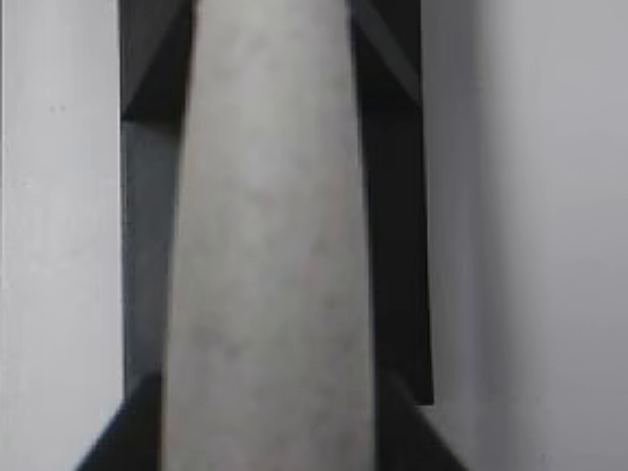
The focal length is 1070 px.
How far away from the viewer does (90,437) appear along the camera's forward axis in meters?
0.272

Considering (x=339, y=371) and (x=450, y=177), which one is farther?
(x=450, y=177)

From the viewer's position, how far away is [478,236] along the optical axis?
0.909 ft

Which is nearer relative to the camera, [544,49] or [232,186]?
[232,186]

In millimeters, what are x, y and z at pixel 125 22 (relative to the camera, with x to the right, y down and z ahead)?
(-49, -55, 276)

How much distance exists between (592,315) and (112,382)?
12.4cm

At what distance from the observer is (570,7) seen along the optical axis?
0.281m

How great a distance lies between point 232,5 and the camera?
0.095 metres

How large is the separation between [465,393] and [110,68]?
0.124 meters

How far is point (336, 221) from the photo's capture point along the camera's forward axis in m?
0.090

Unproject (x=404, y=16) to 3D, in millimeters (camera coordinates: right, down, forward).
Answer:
(23, -56, 276)

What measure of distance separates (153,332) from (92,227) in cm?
3.2

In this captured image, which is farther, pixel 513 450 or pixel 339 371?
pixel 513 450

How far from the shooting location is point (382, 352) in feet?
0.884

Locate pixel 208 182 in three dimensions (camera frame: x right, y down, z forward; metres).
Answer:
(-0.009, -0.005, 0.090)

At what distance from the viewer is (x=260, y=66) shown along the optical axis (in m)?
0.091

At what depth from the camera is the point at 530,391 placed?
0.903ft

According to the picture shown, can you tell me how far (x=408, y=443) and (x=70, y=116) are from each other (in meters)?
0.197

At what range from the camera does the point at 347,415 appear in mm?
88

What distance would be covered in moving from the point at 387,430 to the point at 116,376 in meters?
0.181

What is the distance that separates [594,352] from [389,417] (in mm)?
183
